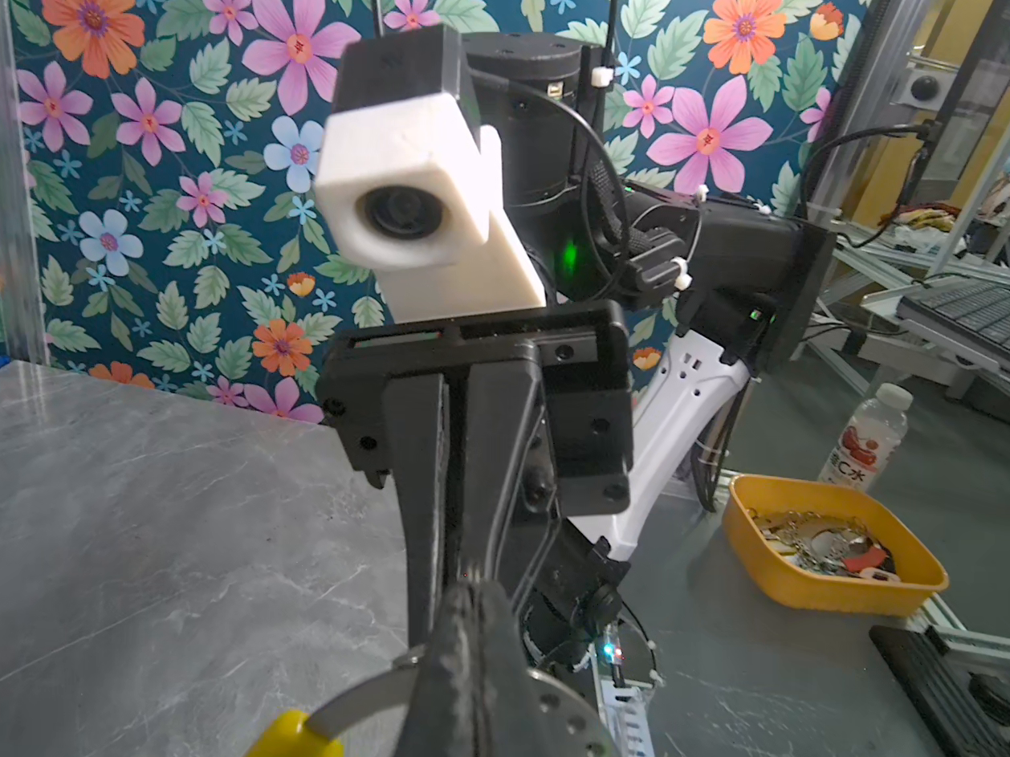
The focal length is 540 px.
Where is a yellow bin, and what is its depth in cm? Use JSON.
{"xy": [762, 494], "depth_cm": 75.2}
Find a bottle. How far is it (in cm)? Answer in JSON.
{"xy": [869, 440], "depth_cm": 79.3}
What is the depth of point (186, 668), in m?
0.46
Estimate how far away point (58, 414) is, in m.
0.68
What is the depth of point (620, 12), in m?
0.61
